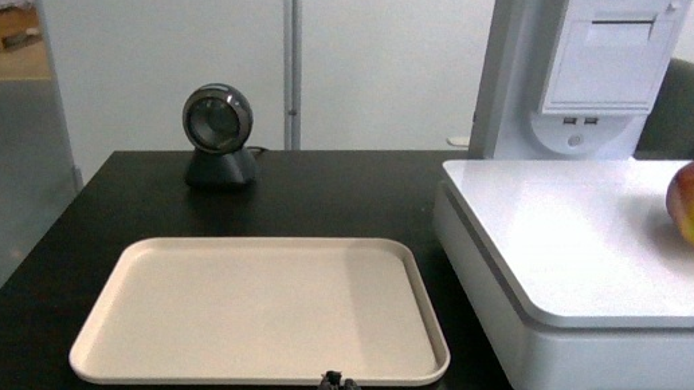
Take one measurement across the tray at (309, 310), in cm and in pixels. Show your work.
True span ≈ 30.1 cm
Edges: (92, 309), (433, 312)
Apparent span = √((433 − 92)² + (312 − 309)²) = 341 px
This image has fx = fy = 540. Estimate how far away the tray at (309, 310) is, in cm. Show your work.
Depth = focal length × true span / apparent span = 540 × 30.1 / 341 = 47.7 cm
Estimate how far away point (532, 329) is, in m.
0.36
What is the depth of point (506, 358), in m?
0.39
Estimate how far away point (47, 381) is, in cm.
42.4
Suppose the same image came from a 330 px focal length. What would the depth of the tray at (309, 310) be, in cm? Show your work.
Depth = focal length × true span / apparent span = 330 × 30.1 / 341 = 29.1 cm
